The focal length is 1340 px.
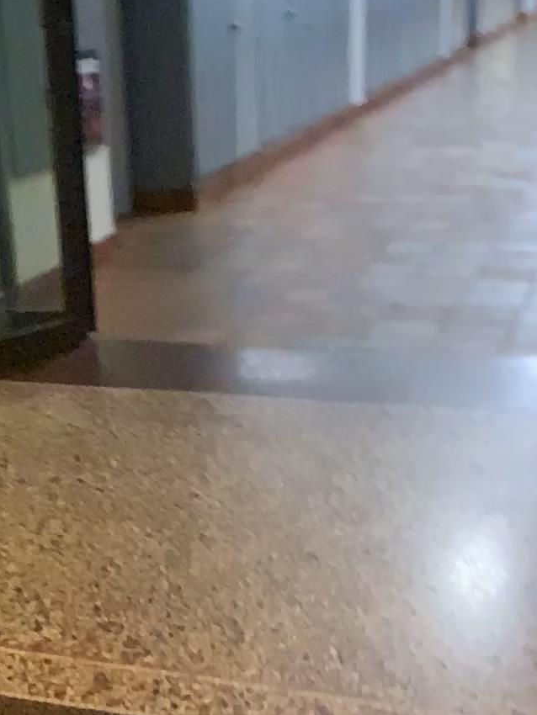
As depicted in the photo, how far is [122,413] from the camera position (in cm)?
419

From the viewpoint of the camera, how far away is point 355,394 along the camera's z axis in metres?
4.26

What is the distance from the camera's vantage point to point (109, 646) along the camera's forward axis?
9.27 ft

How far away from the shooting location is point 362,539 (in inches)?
130

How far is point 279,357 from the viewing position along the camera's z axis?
456 cm

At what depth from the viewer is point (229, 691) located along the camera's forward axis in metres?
2.66

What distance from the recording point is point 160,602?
3009 mm

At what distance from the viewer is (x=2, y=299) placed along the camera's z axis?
489cm

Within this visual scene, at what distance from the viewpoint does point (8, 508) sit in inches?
138

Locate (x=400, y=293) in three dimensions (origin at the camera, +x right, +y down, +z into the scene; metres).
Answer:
(0.48, -0.23, 5.01)
